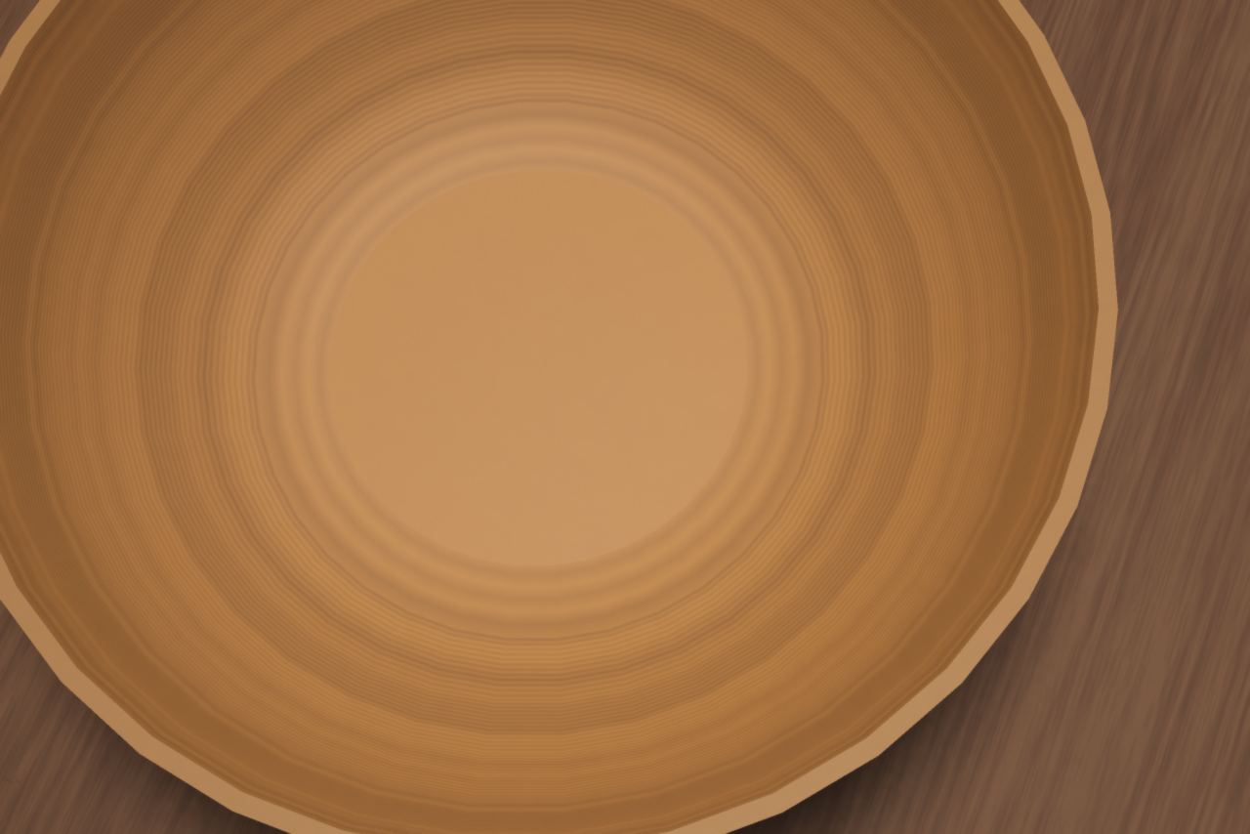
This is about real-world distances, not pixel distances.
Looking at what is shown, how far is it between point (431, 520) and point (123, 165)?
8.3 cm

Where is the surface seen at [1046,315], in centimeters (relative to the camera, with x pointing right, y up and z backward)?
(6.9, 1.7, -29.9)

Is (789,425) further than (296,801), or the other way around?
(789,425)

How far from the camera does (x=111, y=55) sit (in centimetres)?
31.7

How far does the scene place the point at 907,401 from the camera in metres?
0.319

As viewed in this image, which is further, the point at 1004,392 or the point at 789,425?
the point at 789,425

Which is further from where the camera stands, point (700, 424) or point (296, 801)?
point (700, 424)

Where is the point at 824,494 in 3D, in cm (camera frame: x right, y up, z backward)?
(3.5, -1.4, -32.1)

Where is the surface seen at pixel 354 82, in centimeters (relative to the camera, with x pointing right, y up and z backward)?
(-5.1, 6.3, -34.3)

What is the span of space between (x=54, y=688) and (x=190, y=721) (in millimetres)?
54

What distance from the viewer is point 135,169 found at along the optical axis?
0.324 metres

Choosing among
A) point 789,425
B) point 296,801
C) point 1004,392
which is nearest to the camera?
point 296,801

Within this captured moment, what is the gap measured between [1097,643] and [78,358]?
18.5cm

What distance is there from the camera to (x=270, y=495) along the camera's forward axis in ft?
1.066

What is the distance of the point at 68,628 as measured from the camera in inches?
10.94

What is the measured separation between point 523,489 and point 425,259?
49 millimetres

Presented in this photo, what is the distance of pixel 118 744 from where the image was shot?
1.049 feet

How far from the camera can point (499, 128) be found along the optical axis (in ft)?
1.141

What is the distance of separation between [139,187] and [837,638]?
5.78 inches

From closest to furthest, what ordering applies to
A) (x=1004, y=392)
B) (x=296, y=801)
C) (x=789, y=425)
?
(x=296, y=801) < (x=1004, y=392) < (x=789, y=425)

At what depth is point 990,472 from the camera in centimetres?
29.8

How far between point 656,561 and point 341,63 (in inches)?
4.35

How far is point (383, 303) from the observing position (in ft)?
1.112
